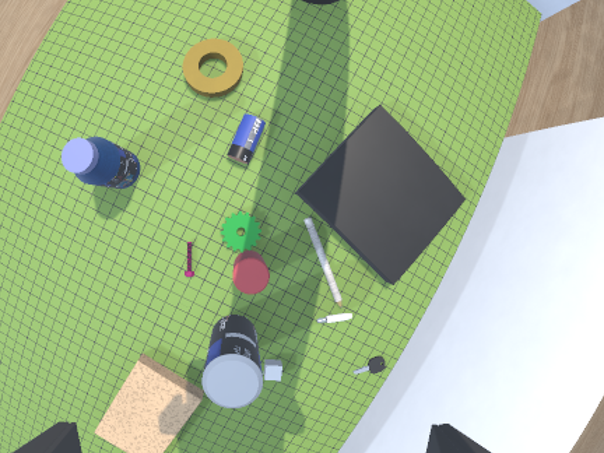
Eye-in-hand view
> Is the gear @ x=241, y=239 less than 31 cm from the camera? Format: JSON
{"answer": false}
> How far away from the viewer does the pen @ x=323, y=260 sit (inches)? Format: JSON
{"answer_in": 17.4}
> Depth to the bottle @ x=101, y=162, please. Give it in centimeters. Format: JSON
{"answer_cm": 30.4}
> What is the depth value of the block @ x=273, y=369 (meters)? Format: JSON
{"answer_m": 0.427}
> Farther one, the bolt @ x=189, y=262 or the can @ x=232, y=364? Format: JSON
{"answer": "bolt"}
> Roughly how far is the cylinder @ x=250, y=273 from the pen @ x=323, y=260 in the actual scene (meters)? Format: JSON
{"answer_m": 0.104}
